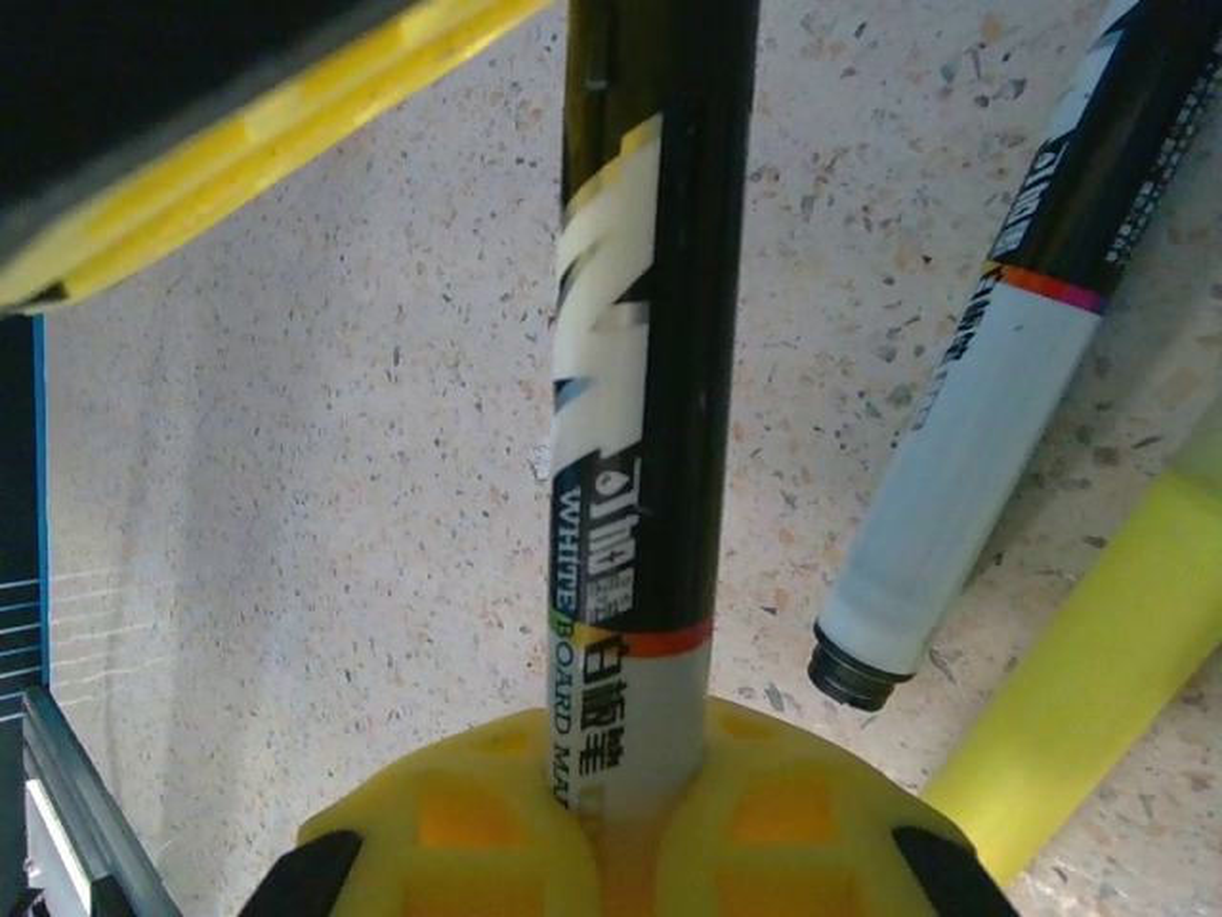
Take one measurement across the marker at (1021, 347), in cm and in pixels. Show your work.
True size ≈ 1.5 cm
Edges: (960, 317), (1071, 372)
Apparent size = √((1071 - 960)² + (372 - 317)²) = 124 px
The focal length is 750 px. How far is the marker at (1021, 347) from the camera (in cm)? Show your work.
Distance from the camera = focal length · true size / apparent size = 750 · 1.5 / 124 = 9.1 cm
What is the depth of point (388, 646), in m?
0.222
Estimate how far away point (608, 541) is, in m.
0.064
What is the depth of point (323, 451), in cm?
24.0
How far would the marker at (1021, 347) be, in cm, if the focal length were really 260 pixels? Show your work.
Distance from the camera = focal length · true size / apparent size = 260 · 1.5 / 124 = 3.1 cm
